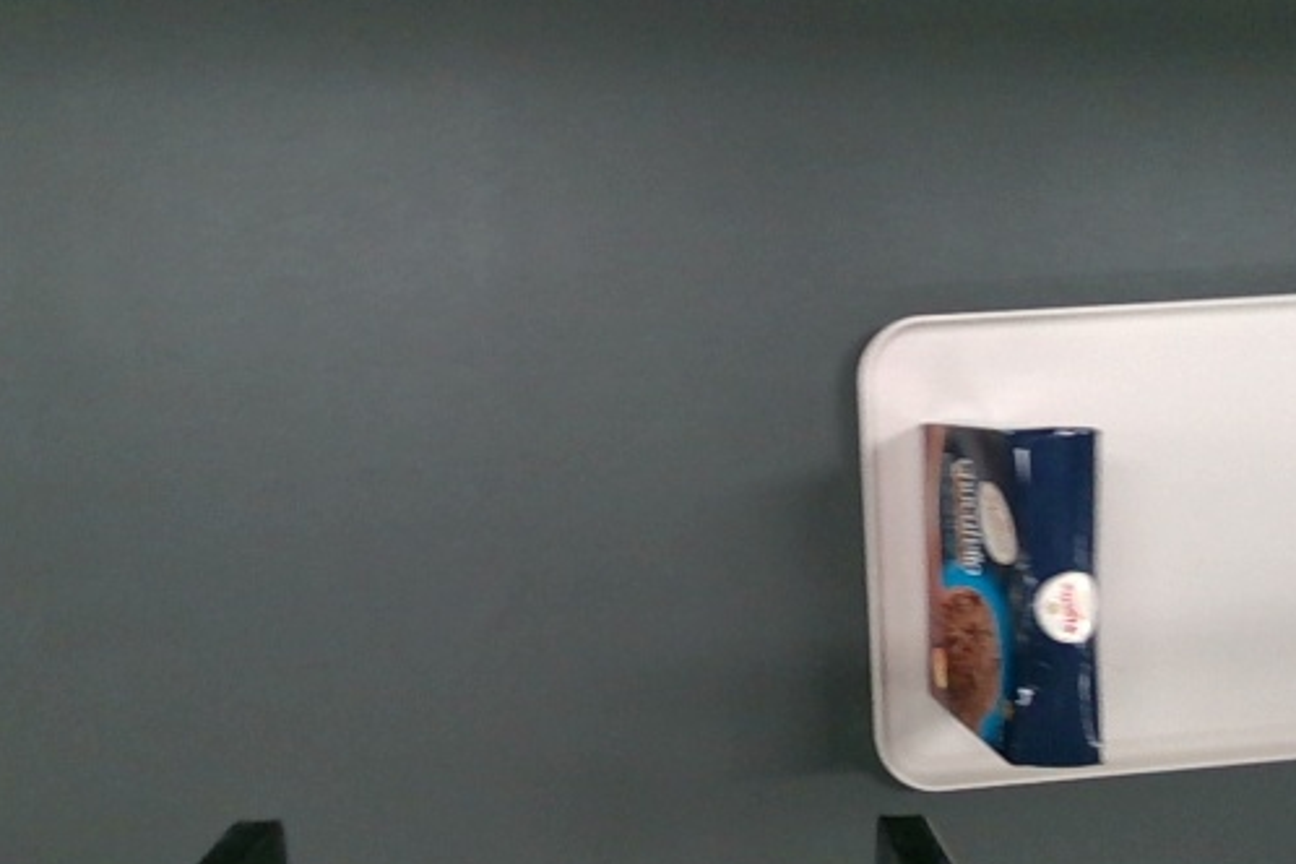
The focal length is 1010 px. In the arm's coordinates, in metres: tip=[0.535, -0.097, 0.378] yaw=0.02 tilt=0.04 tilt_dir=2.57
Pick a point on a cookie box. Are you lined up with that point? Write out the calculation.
Cookie box: pixel (1021, 597)
Going straight down, the gripper lands at: (640, 505)
Offset right in the picture: about 0.149 m
Offset up in the picture: about -0.020 m
Picture right, in the arm's axes = (cos(yaw), sin(yaw)) = (cos(0.02), sin(0.02)) = (1.000, 0.020)
Picture up, in the arm's axes = (-sin(yaw), cos(yaw)) = (-0.020, 1.000)
Move = offset right * picture right + offset up * picture up = 0.149 * (1.000, 0.020) + (-0.020) * (-0.020, 1.000) = (0.149, -0.017) m
New position = tip + move = (0.535, -0.097) + (0.149, -0.017) = (0.684, -0.114) m
Distance to move = sqrt(0.149^2 + (-0.017)^2) = 0.150 m
Lined up (within 0.02 m)? 0.150 >= 0.02, so no
